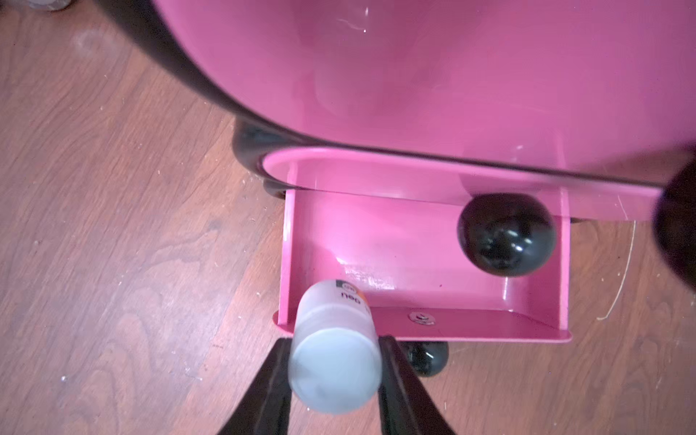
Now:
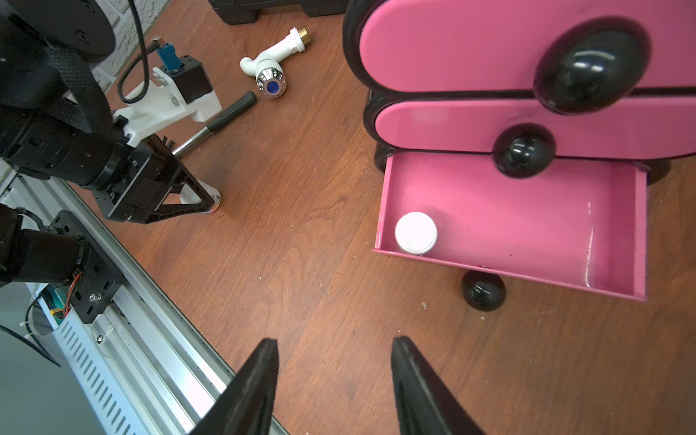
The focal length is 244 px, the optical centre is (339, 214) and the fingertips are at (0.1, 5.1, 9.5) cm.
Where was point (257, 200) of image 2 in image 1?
[34, 230]
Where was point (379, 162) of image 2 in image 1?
[274, 191]
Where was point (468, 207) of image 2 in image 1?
[394, 243]
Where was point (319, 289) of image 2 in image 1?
[184, 377]
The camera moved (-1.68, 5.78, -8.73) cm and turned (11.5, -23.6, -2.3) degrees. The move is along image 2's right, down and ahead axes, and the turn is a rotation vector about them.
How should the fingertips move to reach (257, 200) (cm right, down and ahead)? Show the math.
Match in image 1: (34, 230)
Lens distortion: small
With the camera's turn undone = (34, 230) rotated by (-11.5, 23.6, 2.3) degrees = (206, 261)
Disparity in y = 261 - 200 = 61 px
Pixels from centre = 261 - 214 = 47 px
Depth = (focal length * move down - pixels from centre * move ahead) / disparity = (244 * 5.78 - 47 * (-8.73)) / 61 = (1410.32 - (-410.31)) / 61 = 1820.63 / 61 = 29.8 cm
Right of the camera = (x - centre x) * depth / focal length = (257 - 339) * 29.8 / 244 = -10.0 cm
Down from the camera = (y - centre y) * depth / focal length = (200 - 214) * 29.8 / 244 = -1.7 cm
From the fingertips = (right, down, depth) - fingertips = (-10.0, -1.7, 29.8) - (0.1, 5.1, 9.5) = (-10.1, -6.8, 20.3) cm
Between the fingers? no
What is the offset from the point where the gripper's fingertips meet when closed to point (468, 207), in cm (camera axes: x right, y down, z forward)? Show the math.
Match in image 1: (394, 243)
Lens distortion: small
With the camera's turn undone = (394, 243) rotated by (-11.5, 23.6, 2.3) degrees = (523, 313)
Disparity in y = 313 - 207 = 106 px
Pixels from centre = 313 - 214 = 99 px
Depth = (focal length * move down - pixels from centre * move ahead) / disparity = (244 * 5.78 - 99 * (-8.73)) / 106 = (1410.32 - (-864.27)) / 106 = 2274.59 / 106 = 21.5 cm
Right of the camera = (x - centre x) * depth / focal length = (468 - 339) * 21.5 / 244 = 11.4 cm
Down from the camera = (y - centre y) * depth / focal length = (207 - 214) * 21.5 / 244 = -0.6 cm
From the fingertips = (right, down, depth) - fingertips = (11.4, -0.6, 21.5) - (0.1, 5.1, 9.5) = (11.3, -5.7, 12.0) cm
Between the fingers? no
